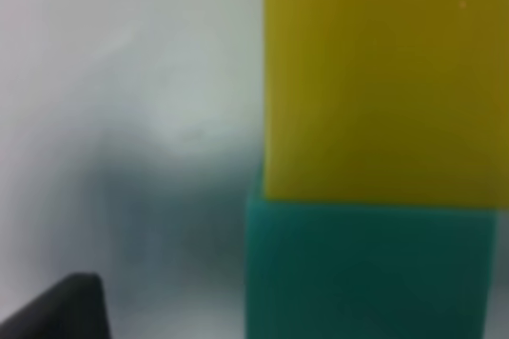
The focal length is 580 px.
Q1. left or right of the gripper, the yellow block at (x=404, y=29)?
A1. My answer: right.

